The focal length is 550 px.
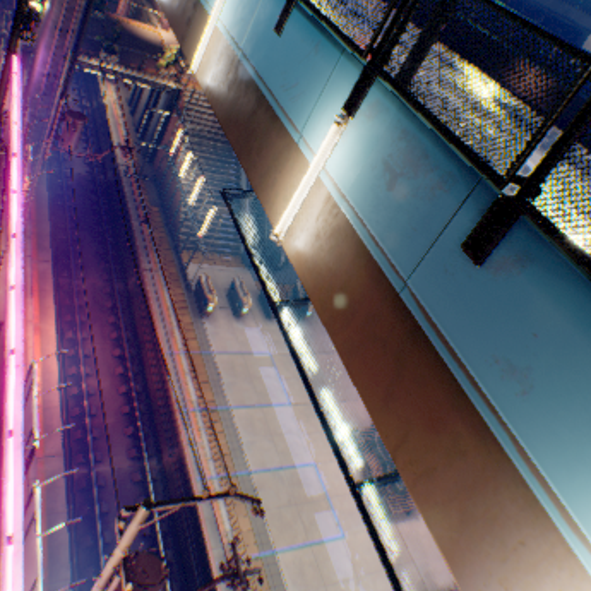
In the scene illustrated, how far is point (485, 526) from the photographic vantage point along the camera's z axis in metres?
4.62

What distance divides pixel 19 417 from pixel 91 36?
27.4 metres

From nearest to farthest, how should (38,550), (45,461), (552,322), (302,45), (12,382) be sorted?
(552,322)
(302,45)
(38,550)
(12,382)
(45,461)

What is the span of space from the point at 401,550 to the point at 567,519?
22221 mm

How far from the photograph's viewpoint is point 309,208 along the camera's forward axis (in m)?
6.82

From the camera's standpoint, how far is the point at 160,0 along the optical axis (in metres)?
12.7

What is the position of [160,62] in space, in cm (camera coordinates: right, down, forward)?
(-838, -1454, 3204)

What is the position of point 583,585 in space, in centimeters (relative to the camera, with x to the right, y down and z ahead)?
(190, 185, 398)

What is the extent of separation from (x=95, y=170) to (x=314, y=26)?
31804 millimetres

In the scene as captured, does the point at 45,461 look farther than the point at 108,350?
No

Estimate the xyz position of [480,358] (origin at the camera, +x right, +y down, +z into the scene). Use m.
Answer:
(1.51, 0.47, 4.62)

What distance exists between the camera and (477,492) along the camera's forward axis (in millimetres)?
4682

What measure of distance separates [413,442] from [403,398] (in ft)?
1.27

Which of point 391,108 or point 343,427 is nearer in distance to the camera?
point 391,108

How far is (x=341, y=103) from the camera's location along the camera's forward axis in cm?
630

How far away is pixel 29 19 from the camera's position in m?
10.9

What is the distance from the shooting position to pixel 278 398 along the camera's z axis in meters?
27.1

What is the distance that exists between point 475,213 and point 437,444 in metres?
2.03

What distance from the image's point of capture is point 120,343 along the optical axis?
2678cm

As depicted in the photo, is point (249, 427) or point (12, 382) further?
point (249, 427)

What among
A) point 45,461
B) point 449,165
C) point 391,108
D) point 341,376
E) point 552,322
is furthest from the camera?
point 341,376

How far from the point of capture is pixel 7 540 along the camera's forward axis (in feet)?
40.0

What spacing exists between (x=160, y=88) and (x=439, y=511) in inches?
1327
